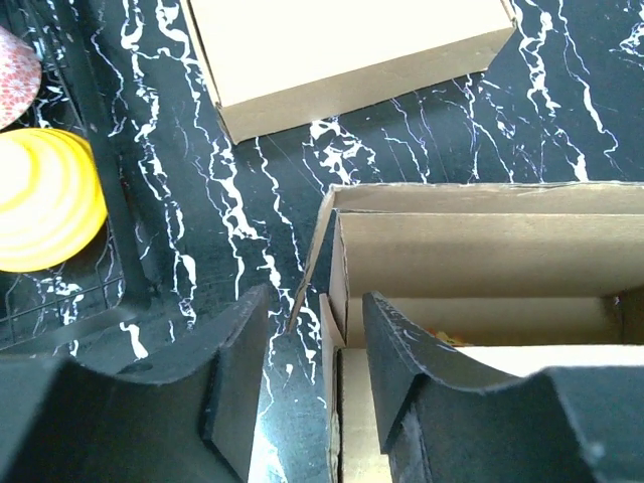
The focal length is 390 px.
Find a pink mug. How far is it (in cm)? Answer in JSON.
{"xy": [21, 70], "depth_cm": 33.7}
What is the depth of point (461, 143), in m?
0.37
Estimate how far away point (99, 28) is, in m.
0.39
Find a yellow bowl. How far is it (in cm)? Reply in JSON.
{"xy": [52, 203], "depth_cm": 29.1}
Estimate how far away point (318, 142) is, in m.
0.37
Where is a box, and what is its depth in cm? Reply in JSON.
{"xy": [287, 64], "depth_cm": 31.4}
